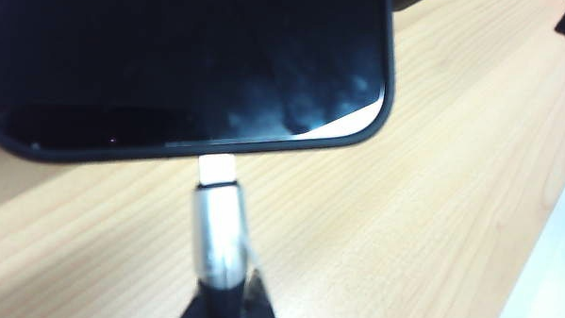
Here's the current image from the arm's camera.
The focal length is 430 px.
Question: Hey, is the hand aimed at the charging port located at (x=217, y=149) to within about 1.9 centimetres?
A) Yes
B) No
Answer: B)

